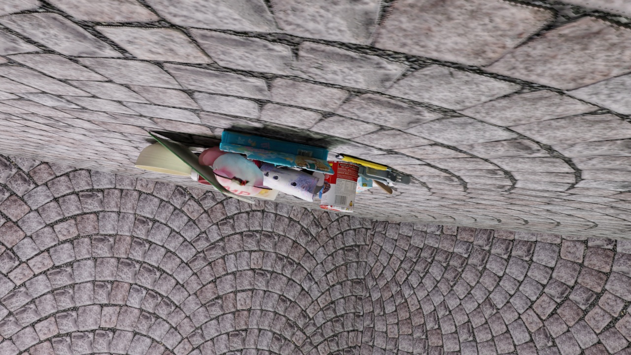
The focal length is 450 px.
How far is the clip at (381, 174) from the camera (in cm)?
117.1
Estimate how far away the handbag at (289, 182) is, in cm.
119.5
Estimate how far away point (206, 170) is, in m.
1.10
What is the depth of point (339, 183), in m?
1.11
